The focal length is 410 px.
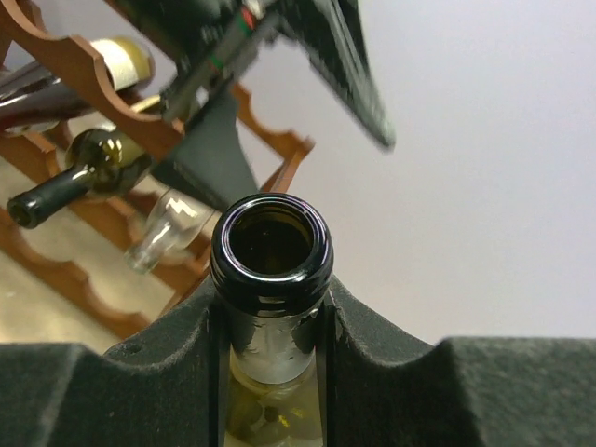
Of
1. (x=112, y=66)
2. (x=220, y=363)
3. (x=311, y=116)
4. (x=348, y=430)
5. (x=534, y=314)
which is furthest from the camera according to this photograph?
(x=311, y=116)

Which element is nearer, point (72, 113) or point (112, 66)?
point (72, 113)

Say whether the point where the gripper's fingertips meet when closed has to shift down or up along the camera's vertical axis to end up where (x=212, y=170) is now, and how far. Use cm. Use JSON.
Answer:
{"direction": "up", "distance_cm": 4.9}

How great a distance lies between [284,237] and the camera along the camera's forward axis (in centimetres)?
10.2

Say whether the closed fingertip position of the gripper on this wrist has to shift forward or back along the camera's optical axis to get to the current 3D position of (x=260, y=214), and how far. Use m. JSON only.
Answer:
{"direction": "back", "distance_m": 0.052}

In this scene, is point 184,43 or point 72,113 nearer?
point 184,43

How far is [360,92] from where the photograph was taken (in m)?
0.183

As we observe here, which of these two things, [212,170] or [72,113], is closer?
[212,170]

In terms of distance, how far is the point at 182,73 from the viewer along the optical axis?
0.205m

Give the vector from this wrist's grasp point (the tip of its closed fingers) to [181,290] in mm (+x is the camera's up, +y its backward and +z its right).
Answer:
(-51, -259, -111)

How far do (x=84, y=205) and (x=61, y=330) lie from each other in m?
0.148

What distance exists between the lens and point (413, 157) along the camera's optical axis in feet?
2.216

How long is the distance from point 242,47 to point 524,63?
1.804 feet

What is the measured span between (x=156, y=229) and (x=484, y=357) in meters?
0.393

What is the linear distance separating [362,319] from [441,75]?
64.6 centimetres

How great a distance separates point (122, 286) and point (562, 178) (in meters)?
0.608

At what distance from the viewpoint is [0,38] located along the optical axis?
0.529 meters

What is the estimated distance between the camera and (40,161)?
36.9 centimetres

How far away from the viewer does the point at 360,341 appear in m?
0.078

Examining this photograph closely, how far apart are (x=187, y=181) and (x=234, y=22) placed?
0.295 ft

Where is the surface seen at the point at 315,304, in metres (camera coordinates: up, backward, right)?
(-0.019, -0.098, 0.004)

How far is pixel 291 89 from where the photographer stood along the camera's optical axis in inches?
30.82

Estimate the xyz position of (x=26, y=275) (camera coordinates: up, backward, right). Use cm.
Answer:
(-5.8, -43.3, -30.4)

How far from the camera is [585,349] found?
0.117 ft

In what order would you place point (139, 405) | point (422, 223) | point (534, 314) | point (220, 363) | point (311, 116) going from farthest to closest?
1. point (311, 116)
2. point (422, 223)
3. point (534, 314)
4. point (220, 363)
5. point (139, 405)

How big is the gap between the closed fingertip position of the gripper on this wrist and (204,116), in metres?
0.149

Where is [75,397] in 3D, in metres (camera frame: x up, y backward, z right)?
(-0.016, -0.035, -0.020)
